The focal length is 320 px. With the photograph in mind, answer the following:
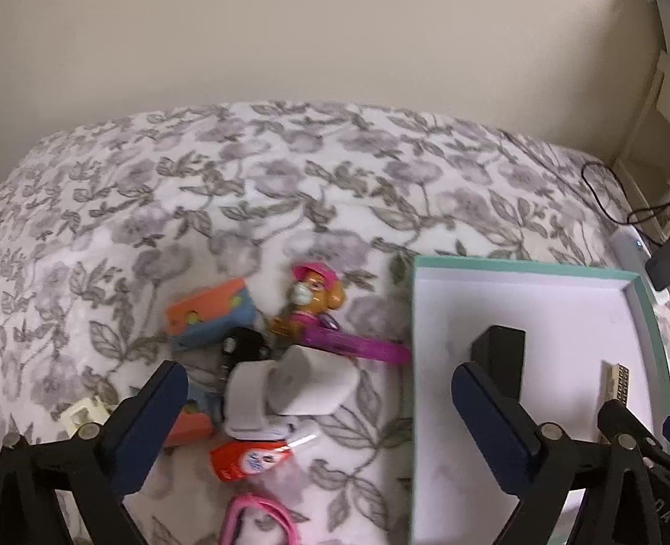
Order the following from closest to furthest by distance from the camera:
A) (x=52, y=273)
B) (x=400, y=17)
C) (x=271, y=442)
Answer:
(x=271, y=442) < (x=52, y=273) < (x=400, y=17)

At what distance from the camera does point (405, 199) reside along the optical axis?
316mm

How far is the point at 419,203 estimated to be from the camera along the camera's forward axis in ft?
1.027

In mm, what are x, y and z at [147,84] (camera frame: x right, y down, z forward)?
(-338, -346, 431)

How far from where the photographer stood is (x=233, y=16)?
35.0 cm

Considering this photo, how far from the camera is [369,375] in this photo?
0.717ft

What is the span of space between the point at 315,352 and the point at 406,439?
9.2 centimetres

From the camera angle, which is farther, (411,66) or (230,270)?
(411,66)

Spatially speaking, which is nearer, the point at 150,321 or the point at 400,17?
the point at 150,321

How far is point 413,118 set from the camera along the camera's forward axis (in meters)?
0.415

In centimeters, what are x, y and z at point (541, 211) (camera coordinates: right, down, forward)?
(24.4, -7.1, 31.3)

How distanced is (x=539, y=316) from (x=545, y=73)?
0.408 metres

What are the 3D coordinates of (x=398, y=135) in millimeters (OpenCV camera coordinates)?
(86, -180, 386)

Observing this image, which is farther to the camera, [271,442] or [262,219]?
[262,219]

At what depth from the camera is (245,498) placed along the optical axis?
154 mm

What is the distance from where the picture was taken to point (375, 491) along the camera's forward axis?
17.1 cm

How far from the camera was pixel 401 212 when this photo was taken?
301 mm

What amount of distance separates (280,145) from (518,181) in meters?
0.307

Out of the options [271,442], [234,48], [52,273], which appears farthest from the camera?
[234,48]

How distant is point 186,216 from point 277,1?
1.135 feet

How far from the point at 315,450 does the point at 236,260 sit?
17.3 cm

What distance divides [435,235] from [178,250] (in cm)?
24.4

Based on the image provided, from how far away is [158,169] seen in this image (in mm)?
355
